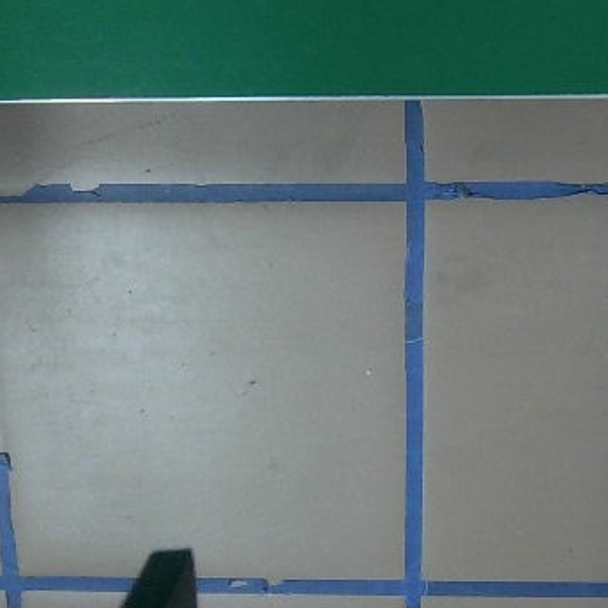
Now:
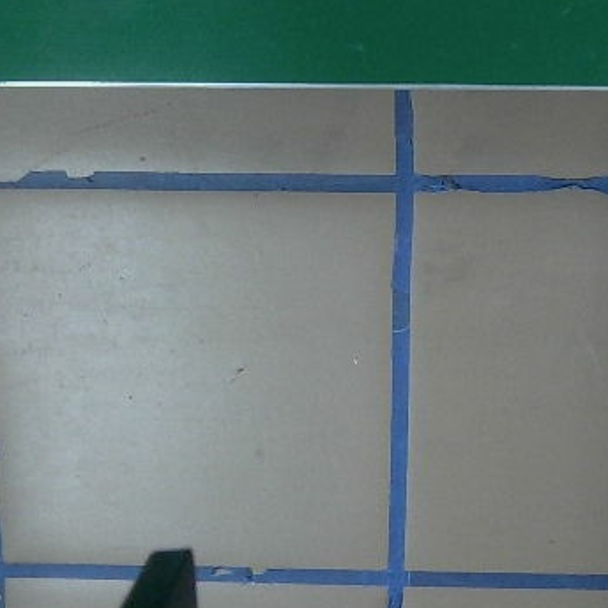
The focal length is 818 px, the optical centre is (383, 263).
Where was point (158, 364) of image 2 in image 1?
[168, 378]
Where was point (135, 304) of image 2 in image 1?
[144, 318]
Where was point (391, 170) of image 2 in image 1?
[402, 178]
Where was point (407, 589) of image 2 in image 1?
[424, 599]
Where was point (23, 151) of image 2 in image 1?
[27, 165]
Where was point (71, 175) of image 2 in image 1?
[76, 189]
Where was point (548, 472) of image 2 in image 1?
[566, 481]
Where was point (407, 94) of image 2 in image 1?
[417, 103]
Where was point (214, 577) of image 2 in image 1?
[230, 588]
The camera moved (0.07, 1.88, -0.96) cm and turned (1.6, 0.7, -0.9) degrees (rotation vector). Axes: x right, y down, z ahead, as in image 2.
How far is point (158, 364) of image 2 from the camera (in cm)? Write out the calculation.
In image 1: (168, 378)
Lens distortion: small
Corrected for the turn = (168, 378) rotated by (-1.6, -0.7, 0.9) degrees = (154, 398)
Shift in y = 398 - 364 = 34 px
Pixels from centre = 398 - 263 = 135 px
Depth = (focal length * move down - pixels from centre * move ahead) / shift = (818 * 1.88 - 135 * (-0.96)) / 34 = (1537.84 - (-129.6)) / 34 = 1667.44 / 34 = 49.0 cm
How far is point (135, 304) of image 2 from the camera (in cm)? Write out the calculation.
In image 1: (144, 318)
Lens distortion: small
Corrected for the turn = (144, 318) rotated by (-1.6, -0.7, 0.9) degrees = (132, 337)
Shift in y = 337 - 304 = 33 px
Pixels from centre = 337 - 263 = 74 px
Depth = (focal length * move down - pixels from centre * move ahead) / shift = (818 * 1.88 - 74 * (-0.96)) / 33 = (1537.84 - (-71.04)) / 33 = 1608.88 / 33 = 48.8 cm
